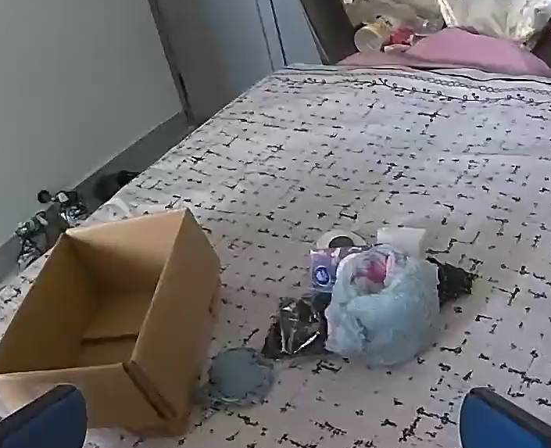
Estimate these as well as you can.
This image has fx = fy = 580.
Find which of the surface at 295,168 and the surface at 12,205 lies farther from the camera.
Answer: That would be the surface at 12,205.
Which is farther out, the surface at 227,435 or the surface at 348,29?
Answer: That's the surface at 348,29.
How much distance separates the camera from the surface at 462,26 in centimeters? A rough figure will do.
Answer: Estimated at 98 centimeters.
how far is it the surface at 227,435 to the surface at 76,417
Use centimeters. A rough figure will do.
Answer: It comes to 33 centimeters.
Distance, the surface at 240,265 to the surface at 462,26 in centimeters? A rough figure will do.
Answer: 66 centimeters
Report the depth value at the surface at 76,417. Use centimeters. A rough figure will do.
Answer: Looks like 12 centimeters.
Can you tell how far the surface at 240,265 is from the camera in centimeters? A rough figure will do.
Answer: 62 centimeters from the camera.
